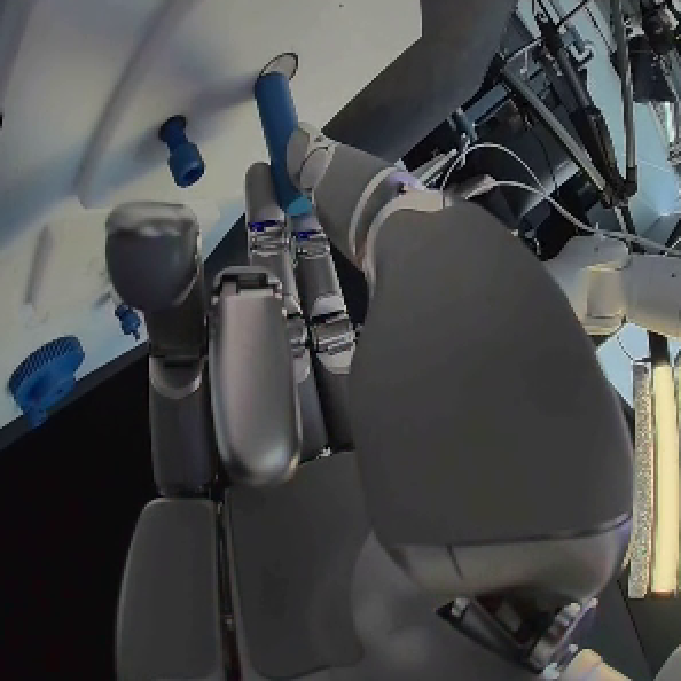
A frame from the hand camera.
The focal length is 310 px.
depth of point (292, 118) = 11.0 centimetres
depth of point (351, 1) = 10.5 centimetres
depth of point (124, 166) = 9.8 centimetres
